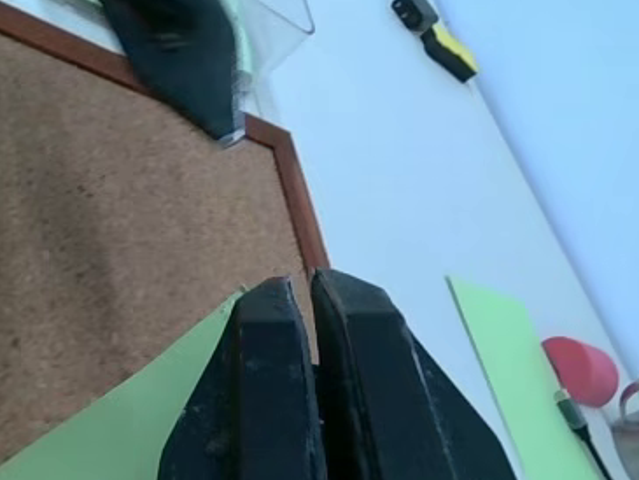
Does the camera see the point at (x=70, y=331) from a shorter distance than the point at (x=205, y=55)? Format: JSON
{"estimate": false}

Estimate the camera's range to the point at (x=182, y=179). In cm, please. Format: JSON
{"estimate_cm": 29.5}

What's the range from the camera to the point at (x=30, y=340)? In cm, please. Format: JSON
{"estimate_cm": 19.7}

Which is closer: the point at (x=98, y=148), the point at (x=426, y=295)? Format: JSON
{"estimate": "point at (x=98, y=148)"}

